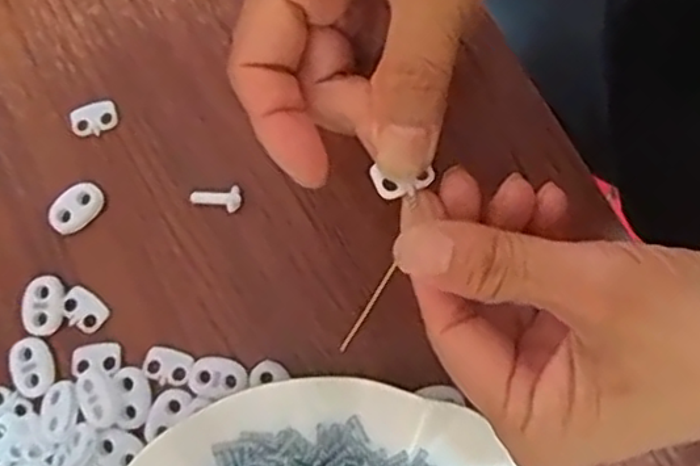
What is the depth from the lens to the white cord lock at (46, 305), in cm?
31.0
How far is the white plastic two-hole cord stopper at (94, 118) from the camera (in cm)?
32.8
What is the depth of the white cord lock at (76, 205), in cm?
31.9
